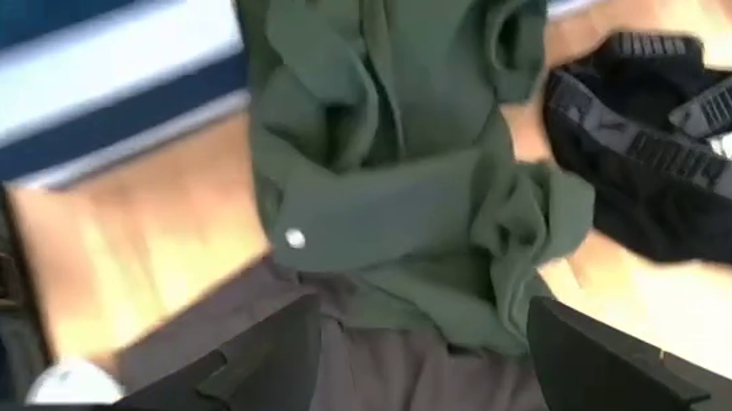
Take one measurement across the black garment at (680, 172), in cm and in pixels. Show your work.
True size ≈ 19.3 cm
Edge pixels: (673, 262), (692, 38)
Size in pixels = √((692 − 673)² + (262 − 38)²) = 225 px
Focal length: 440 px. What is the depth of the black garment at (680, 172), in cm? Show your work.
Depth = focal length × true size / size in pixels = 440 × 19.3 / 225 = 37.7 cm
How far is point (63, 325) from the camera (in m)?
0.362
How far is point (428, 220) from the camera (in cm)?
31.6
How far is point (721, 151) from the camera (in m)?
0.356
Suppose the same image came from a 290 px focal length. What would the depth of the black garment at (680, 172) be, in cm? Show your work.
Depth = focal length × true size / size in pixels = 290 × 19.3 / 225 = 24.9 cm
